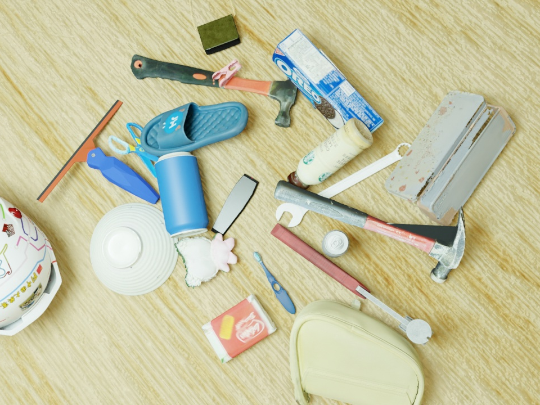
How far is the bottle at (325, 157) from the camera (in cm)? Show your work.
Edges: (294, 185), (366, 126)
True size across the view ≈ 16.0 cm
Size in pixels = √((366 - 294)² + (185 - 126)²) = 93 px
Focal length ≈ 520 px
Distance from the camera = focal length · true size / size in pixels = 520 · 16.0 / 93 = 89.5 cm
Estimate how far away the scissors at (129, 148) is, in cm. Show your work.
Edges: (107, 142), (155, 172)
True size across the view ≈ 10.7 cm
Size in pixels = √((155 - 107)² + (172 - 142)²) = 57 px
Distance from the camera = focal length · true size / size in pixels = 520 · 10.7 / 57 = 97.6 cm
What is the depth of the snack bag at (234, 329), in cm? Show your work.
Edges: (211, 346), (265, 311)
True size across the view ≈ 11.5 cm
Size in pixels = √((265 - 211)² + (346 - 311)²) = 64 px
Distance from the camera = focal length · true size / size in pixels = 520 · 11.5 / 64 = 93.4 cm
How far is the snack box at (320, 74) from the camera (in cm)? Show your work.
Edges: (287, 35), (374, 131)
True size across the view ≈ 22.9 cm
Size in pixels = √((374 - 287)² + (131 - 35)²) = 130 px
Distance from the camera = focal length · true size / size in pixels = 520 · 22.9 / 130 = 91.6 cm
